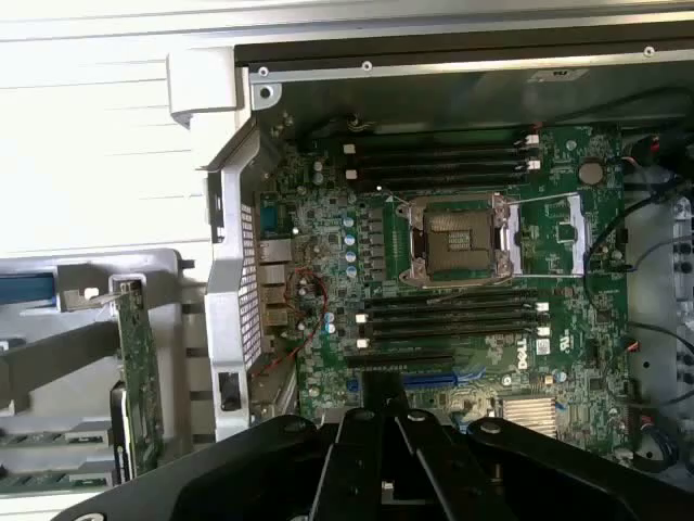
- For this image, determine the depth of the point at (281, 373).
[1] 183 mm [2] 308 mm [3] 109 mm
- 2
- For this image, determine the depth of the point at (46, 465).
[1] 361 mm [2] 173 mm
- 1
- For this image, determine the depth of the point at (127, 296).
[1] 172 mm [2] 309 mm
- 2
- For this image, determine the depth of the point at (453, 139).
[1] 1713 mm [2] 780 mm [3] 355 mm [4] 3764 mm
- 3
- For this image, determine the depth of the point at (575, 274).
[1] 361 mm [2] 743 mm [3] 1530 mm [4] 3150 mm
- 1
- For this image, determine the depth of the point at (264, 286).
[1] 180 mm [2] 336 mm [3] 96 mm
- 2
